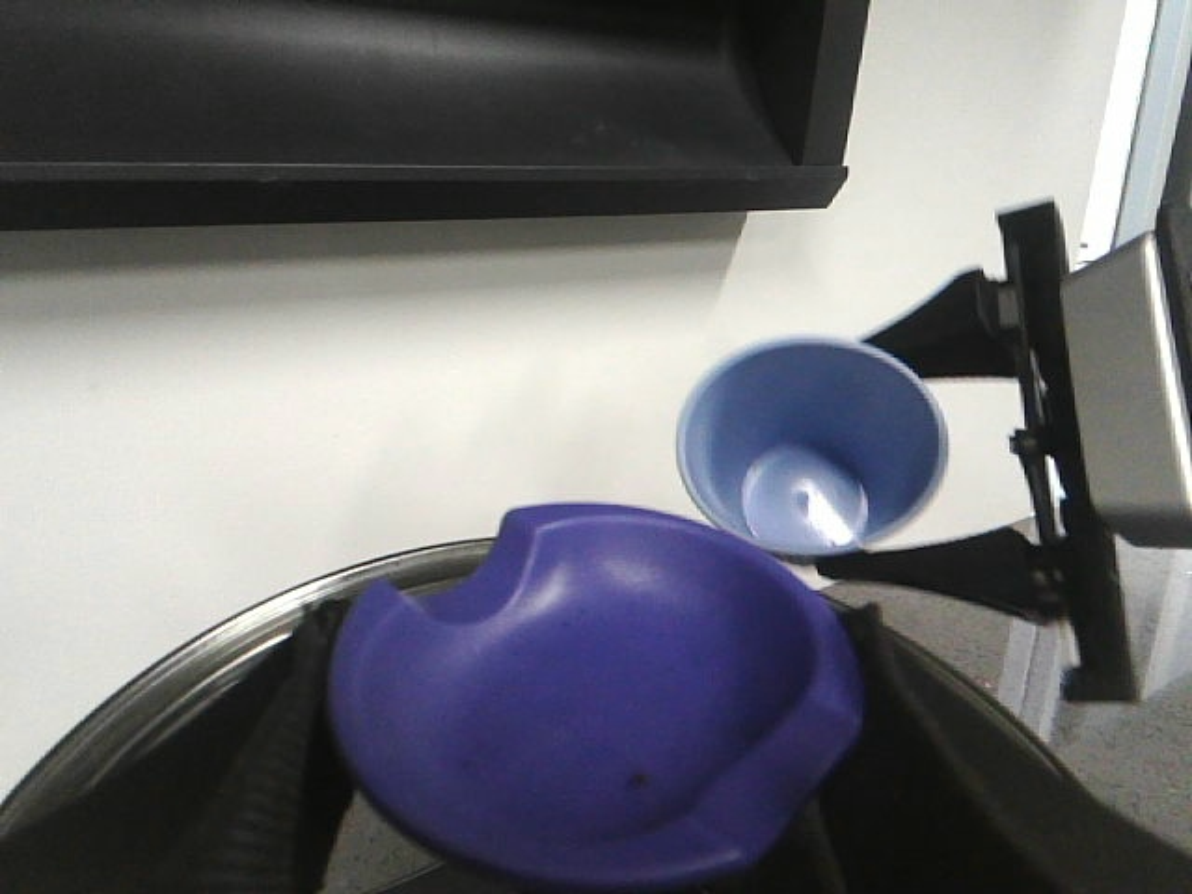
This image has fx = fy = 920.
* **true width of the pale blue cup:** 3.5 inches
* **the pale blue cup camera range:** 13.7 inches
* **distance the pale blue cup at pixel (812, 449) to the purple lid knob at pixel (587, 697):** 10.3 inches
